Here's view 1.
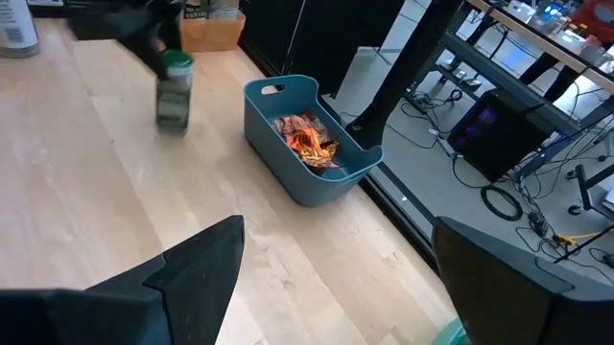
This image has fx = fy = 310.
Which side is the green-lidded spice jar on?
left
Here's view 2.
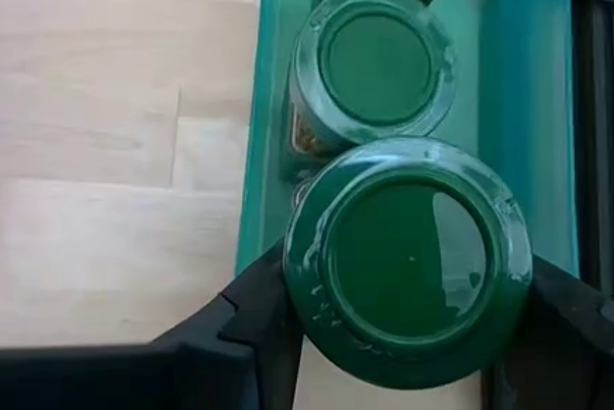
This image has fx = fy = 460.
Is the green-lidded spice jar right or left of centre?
right
